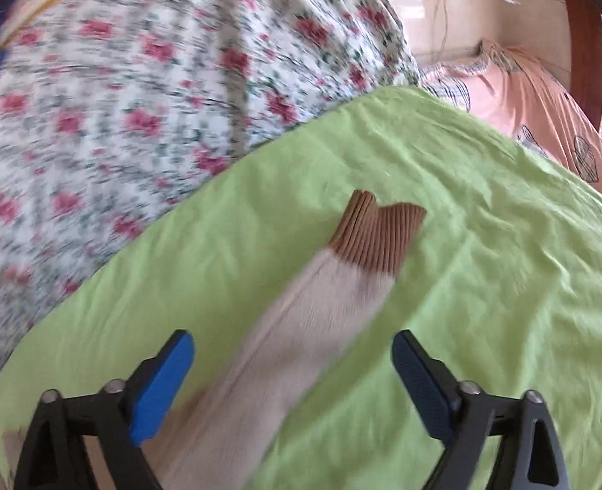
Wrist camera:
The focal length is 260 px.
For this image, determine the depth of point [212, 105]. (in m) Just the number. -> 0.300
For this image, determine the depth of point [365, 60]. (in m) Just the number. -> 0.340
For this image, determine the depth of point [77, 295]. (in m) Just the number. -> 0.300
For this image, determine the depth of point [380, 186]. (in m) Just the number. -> 0.240
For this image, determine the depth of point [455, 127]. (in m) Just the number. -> 0.259
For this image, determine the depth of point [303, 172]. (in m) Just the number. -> 0.282
